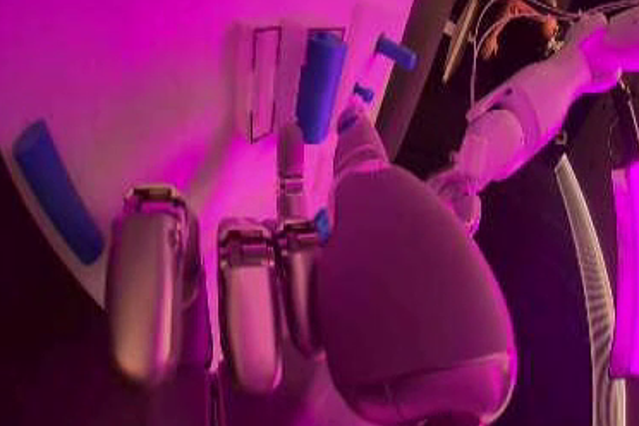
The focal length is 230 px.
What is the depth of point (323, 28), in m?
0.13
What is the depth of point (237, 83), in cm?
11.5
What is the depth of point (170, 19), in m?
0.07
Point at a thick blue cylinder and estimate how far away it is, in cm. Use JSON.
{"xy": [323, 66], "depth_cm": 13.0}
